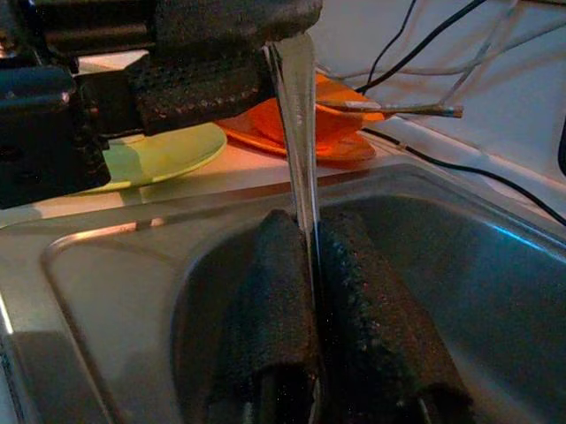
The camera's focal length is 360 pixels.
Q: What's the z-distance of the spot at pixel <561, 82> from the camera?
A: It's about 36.3 centimeters away.
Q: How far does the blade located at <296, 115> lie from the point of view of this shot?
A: Close to 11.3 centimeters.
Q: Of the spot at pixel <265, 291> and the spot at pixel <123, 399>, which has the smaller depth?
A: The spot at pixel <265, 291> is in front.
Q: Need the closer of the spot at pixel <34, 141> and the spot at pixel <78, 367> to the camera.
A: The spot at pixel <34, 141> is nearer the lens.
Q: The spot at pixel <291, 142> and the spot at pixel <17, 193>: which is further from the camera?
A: the spot at pixel <291, 142>
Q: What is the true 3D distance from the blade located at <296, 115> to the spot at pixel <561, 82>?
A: I get 38.9 centimeters.
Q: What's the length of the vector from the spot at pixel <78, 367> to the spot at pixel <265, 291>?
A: Roughly 10.3 centimeters in a straight line.
